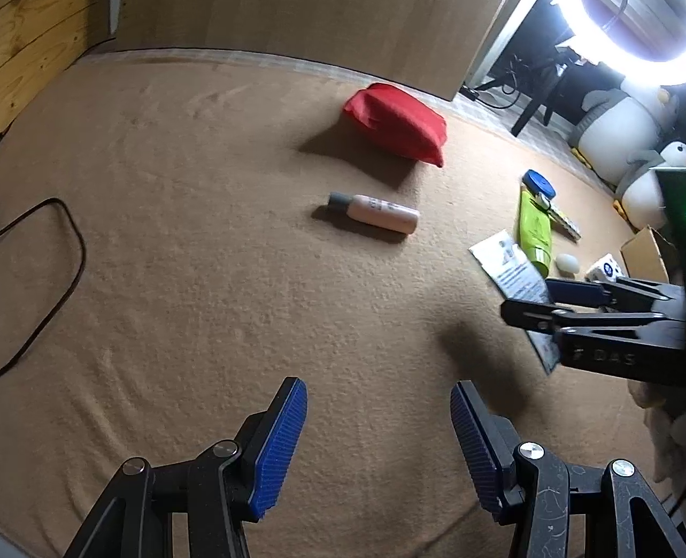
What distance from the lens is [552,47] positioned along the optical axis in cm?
36.5

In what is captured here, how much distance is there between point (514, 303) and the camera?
7.53 inches

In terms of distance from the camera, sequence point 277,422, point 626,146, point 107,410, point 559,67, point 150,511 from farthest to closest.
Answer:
point 626,146 → point 559,67 → point 107,410 → point 277,422 → point 150,511

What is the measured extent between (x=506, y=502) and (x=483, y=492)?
0.043 feet

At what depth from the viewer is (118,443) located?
140mm

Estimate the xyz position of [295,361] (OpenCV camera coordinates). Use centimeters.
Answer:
(-2.9, 4.9, 19.3)

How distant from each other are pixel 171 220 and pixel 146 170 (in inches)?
2.68

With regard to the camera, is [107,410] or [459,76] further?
[459,76]

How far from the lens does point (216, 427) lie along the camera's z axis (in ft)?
0.53

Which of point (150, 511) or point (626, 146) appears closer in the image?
point (150, 511)

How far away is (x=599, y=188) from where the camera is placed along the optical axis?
18.46 inches

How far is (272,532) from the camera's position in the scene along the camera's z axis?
13.9cm

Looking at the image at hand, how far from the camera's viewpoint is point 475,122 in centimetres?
41.9

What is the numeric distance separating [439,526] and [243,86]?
1.472 ft

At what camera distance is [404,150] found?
28.2 cm

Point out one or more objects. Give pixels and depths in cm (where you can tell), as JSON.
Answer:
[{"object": "ring light", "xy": [639, 8]}, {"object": "black cable", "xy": [84, 252]}, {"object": "cardboard box", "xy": [644, 254], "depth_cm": 32.1}, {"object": "card", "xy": [510, 270], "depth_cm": 21.4}]

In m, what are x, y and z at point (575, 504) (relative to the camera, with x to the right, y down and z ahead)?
(0.057, 0.057, 0.052)

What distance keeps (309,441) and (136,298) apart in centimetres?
14.2
